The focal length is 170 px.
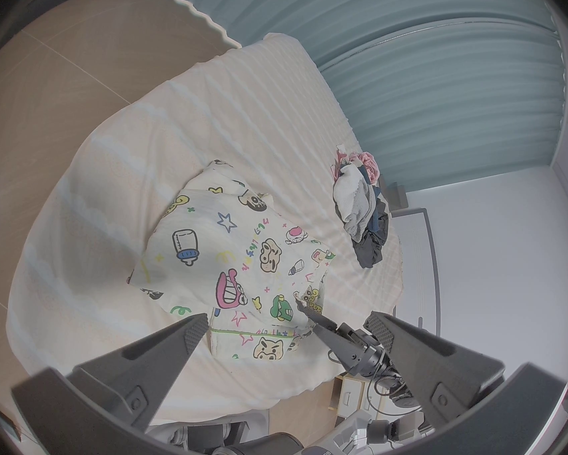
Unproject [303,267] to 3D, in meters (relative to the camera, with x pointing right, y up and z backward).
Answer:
(0.035, -0.070, -0.300)

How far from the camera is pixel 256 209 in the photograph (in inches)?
9.02

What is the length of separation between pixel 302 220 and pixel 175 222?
28.3 centimetres

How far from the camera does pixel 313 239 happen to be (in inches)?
12.93

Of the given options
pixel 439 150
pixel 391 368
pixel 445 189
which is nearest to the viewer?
pixel 391 368

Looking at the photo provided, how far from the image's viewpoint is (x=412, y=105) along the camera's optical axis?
3.355 feet

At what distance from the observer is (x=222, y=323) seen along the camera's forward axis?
0.190 m

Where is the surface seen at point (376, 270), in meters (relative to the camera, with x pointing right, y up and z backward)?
(0.539, -0.246, -0.915)

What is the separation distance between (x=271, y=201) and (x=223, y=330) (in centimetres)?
20.7

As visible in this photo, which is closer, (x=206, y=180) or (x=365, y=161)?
(x=206, y=180)

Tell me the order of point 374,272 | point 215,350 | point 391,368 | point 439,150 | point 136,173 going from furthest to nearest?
1. point 439,150
2. point 374,272
3. point 391,368
4. point 215,350
5. point 136,173

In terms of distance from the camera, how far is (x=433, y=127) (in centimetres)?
109.9

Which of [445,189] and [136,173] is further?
[445,189]

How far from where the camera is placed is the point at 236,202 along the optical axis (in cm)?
21.2

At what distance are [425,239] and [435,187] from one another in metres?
0.739

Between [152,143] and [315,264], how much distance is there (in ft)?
1.071

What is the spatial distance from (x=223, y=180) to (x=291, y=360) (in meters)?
0.336

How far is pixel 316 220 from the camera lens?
45.2 cm

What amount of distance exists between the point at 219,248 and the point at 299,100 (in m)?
0.586

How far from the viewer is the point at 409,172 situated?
1657 mm

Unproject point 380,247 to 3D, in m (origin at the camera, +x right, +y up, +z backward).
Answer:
(0.457, -0.091, -0.750)

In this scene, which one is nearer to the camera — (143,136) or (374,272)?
(143,136)

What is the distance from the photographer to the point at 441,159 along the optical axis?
4.372ft
